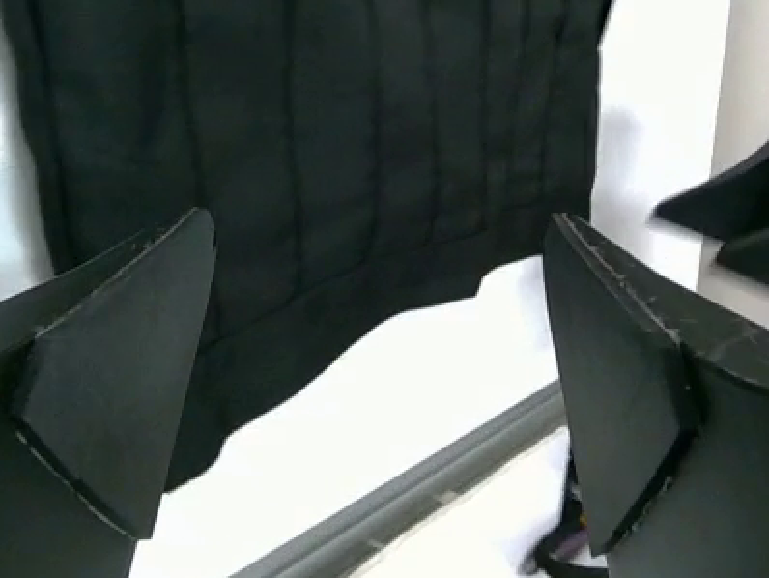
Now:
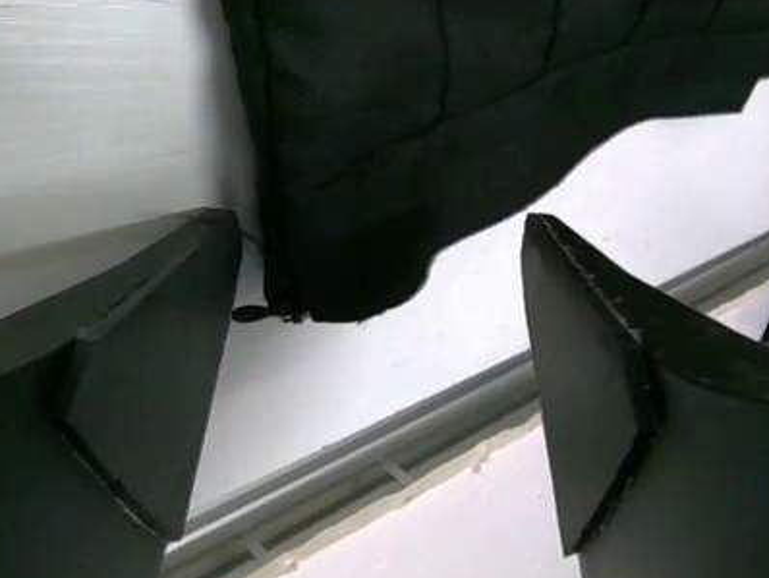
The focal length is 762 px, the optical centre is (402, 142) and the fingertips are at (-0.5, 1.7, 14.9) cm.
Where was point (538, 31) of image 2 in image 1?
[286, 268]
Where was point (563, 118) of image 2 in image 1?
[319, 325]
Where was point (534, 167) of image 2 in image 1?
[301, 363]
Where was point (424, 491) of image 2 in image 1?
out of view
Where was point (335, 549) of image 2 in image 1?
out of view
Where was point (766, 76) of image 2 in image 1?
[497, 265]
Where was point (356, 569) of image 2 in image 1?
out of view
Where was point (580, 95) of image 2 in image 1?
[331, 306]
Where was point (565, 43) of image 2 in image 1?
[310, 272]
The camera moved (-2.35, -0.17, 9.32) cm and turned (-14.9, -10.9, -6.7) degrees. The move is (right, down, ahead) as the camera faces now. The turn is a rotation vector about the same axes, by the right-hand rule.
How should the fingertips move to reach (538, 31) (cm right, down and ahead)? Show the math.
Match in image 1: (286, 268)
Lens distortion: small
With the camera's turn undone = (286, 268) rotated by (14.9, 10.9, 6.7) degrees = (431, 62)
Shift in x = 431 - 538 = -107 px
Pixels from centre = 431 - 402 = 29 px
Depth = (focal length × move right - pixels from centre × move ahead) / shift = (762 × (-2.35) - 29 × 9.32) / (-107) = (-1790.7 - 270.28) / (-107) = -2060.98 / (-107) = 19.3 cm
Right of the camera = (x - centre x) × depth / focal length = (538 - 402) × 19.3 / 762 = 3.4 cm
Down from the camera = (y - centre y) × depth / focal length = (31 - 142) × 19.3 / 762 = -2.8 cm
Offset = (right, down, depth) - fingertips = (3.4, -2.8, 19.3) - (-0.5, 1.7, 14.9) = (3.9, -4.5, 4.4) cm
Between the fingers? no
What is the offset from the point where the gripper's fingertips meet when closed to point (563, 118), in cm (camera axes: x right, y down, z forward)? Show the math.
Match in image 1: (319, 325)
Lens distortion: small
With the camera's turn undone = (319, 325) rotated by (14.9, 10.9, 6.7) degrees = (456, 121)
Shift in x = 456 - 563 = -107 px
Pixels from centre = 456 - 402 = 54 px
Depth = (focal length × move right - pixels from centre × move ahead) / shift = (762 × (-2.35) - 54 × 9.32) / (-107) = (-1790.7 - 503.28) / (-107) = -2293.98 / (-107) = 21.4 cm
Right of the camera = (x - centre x) × depth / focal length = (563 - 402) × 21.4 / 762 = 4.5 cm
Down from the camera = (y - centre y) × depth / focal length = (118 - 142) × 21.4 / 762 = -0.7 cm
Offset = (right, down, depth) - fingertips = (4.5, -0.7, 21.4) - (-0.5, 1.7, 14.9) = (5.0, -2.4, 6.5) cm
Between the fingers? no
